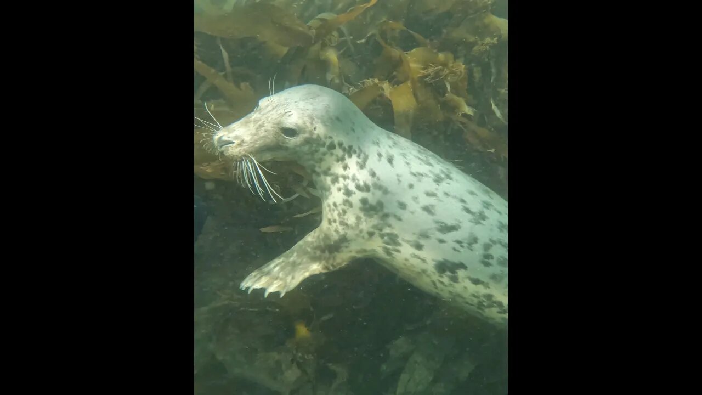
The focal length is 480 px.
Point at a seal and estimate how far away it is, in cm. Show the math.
Pixel: (376, 201)
Edges: (237, 120), (507, 279)
Size in pixels = √((507 - 237)² + (279 - 120)²) = 313 px
Actual size ≈ 66.0 cm
Distance = focal length · actual size / size in pixels = 480 · 66.0 / 313 = 101.2 cm
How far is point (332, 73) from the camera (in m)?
1.084
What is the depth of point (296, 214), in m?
1.037
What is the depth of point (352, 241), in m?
1.028
